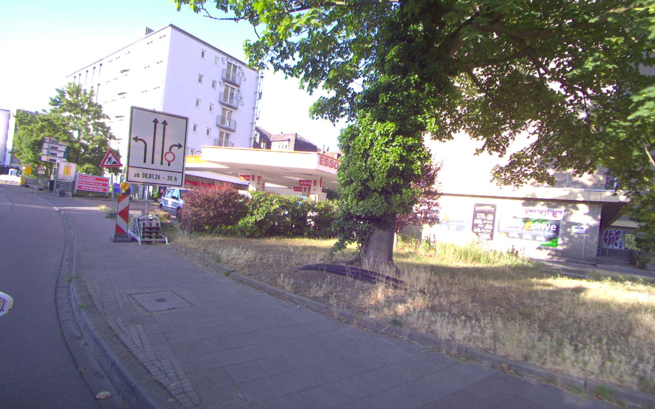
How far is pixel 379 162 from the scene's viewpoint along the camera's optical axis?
555 cm

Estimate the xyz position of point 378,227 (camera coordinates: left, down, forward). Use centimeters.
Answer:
(-90, 25, 611)

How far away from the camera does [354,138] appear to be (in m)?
5.78

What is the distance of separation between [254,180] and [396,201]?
20.2m

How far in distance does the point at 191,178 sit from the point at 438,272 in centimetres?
3687

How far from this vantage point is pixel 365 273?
559 centimetres

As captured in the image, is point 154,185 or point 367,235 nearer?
point 367,235

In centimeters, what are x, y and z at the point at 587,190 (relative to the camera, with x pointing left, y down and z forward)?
(-1498, -130, 1952)

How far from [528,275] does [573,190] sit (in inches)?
540

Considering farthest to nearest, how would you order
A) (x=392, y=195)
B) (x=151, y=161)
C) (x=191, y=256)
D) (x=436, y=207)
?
1. (x=436, y=207)
2. (x=151, y=161)
3. (x=191, y=256)
4. (x=392, y=195)

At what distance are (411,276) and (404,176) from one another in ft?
5.57

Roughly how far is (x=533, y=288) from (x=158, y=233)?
30.1ft

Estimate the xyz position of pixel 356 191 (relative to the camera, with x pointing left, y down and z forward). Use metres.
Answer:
(-0.46, -0.35, 5.62)

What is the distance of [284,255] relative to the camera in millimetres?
7857

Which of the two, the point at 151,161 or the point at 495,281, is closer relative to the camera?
the point at 495,281

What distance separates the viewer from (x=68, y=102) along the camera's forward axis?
3313 centimetres

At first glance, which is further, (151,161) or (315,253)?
(151,161)

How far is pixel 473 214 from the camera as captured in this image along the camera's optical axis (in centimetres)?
2376

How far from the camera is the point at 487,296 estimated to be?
19.0 feet

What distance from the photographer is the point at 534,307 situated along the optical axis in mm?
5384

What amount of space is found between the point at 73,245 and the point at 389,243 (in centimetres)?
778

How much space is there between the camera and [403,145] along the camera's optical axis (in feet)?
18.1

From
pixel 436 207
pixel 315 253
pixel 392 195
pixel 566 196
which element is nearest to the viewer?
pixel 392 195
